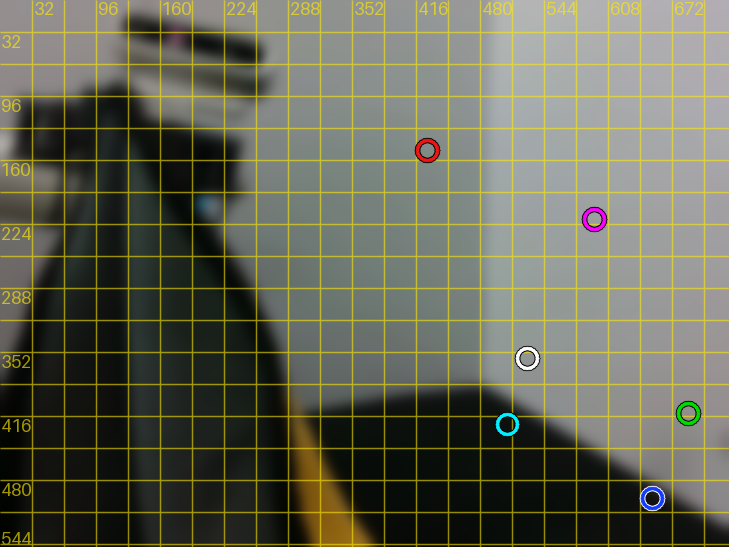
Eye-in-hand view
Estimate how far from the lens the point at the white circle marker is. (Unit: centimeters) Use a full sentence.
From where the picture was taken, the point at the white circle marker is about 85.2 centimeters away.
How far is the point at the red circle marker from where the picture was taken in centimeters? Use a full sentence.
The point at the red circle marker sits 84.9 centimeters from the camera.
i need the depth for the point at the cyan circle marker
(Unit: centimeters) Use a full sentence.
The point at the cyan circle marker sits 85.3 centimeters from the camera.
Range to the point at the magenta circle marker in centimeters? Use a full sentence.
From the lens, the point at the magenta circle marker is about 73.6 centimeters away.
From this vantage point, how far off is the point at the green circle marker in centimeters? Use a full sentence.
The z-distance from the camera to the point at the green circle marker is 66.2 centimeters.
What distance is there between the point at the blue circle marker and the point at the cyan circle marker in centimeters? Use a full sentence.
The segment joining the point at the blue circle marker and the point at the cyan circle marker has a length of 19.7 centimeters.
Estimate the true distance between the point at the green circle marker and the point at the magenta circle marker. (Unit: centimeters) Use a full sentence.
Measured point to point, the point at the green circle marker and the point at the magenta circle marker are 21.4 centimeters apart.
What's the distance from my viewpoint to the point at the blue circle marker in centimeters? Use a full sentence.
Looking through the camera, the point at the blue circle marker is about 69.7 centimeters away.
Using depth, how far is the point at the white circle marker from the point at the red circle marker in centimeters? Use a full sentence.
The distance separating the point at the white circle marker and the point at the red circle marker is roughly 28.4 centimeters.
